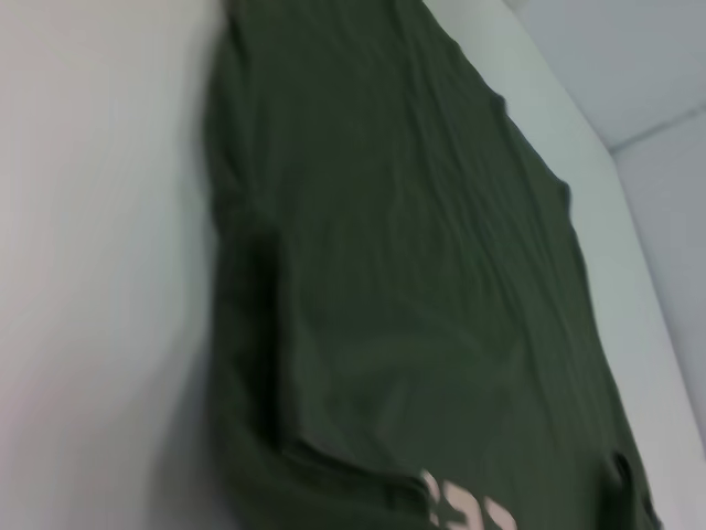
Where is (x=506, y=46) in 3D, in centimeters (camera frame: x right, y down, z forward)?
(20.6, -28.4, 86.3)

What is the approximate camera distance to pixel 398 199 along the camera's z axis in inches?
16.78

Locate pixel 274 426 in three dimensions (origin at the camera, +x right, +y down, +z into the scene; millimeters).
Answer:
(-26, 58, 248)

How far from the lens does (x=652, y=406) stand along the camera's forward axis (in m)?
0.76

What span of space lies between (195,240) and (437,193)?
0.26m

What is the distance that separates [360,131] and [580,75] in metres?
0.78

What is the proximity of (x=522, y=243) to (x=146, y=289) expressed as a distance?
432 millimetres

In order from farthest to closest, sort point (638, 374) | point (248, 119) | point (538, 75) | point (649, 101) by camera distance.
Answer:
1. point (649, 101)
2. point (538, 75)
3. point (638, 374)
4. point (248, 119)

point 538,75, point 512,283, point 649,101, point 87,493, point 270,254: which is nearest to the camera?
point 87,493

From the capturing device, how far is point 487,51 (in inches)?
30.45

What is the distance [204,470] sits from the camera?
0.733 ft

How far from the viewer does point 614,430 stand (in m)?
0.60

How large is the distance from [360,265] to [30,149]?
17.9 cm

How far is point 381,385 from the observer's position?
0.33 metres

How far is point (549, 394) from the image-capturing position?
1.653 feet

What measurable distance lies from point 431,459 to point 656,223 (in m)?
0.92

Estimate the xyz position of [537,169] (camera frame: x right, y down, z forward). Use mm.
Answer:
(209, -109, 734)

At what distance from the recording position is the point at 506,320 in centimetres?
49.3

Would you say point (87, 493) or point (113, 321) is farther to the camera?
point (113, 321)

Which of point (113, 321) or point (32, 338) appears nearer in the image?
point (32, 338)

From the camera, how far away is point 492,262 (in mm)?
520

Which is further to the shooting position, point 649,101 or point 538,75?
point 649,101

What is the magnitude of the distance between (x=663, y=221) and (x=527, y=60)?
1.226ft
